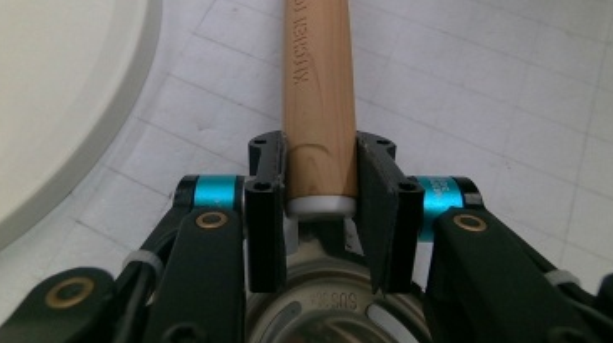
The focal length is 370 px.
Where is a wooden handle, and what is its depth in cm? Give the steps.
Location: (319, 86)
Opposite edges: (284, 79), (353, 76)
Size in the image = √((353 − 284)² + (79 − 76)²) = 69 px
Physical size ≈ 1.8 cm
Distance = focal length × physical size ÷ size in the image = 370 × 1.8 ÷ 69 = 9.7 cm
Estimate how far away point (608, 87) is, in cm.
12.8
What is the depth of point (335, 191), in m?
0.083
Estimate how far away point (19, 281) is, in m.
0.112
